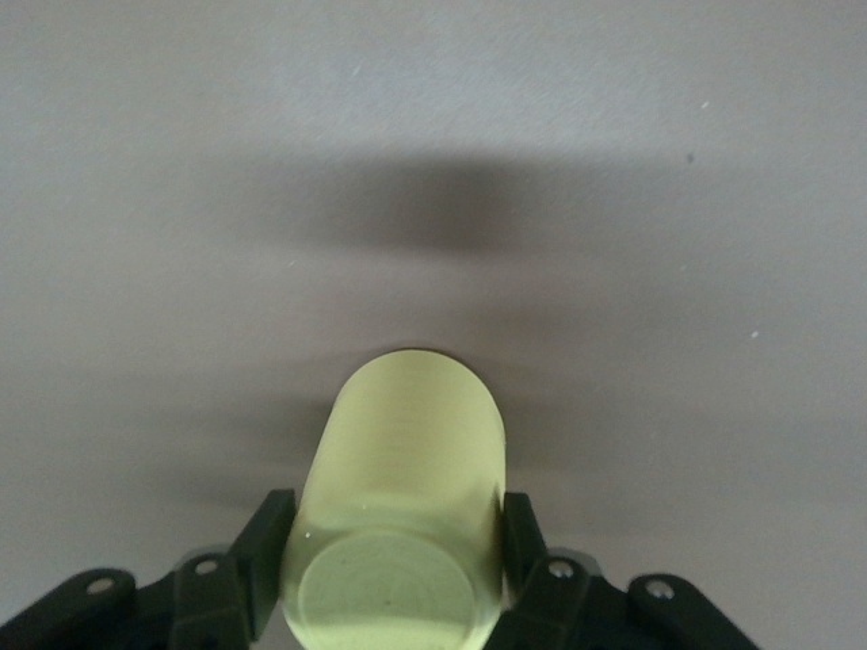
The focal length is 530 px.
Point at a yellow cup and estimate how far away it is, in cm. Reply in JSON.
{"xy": [393, 568], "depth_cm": 12.2}
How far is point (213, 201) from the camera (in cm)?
18.9
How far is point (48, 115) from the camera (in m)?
0.18
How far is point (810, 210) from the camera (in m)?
0.18
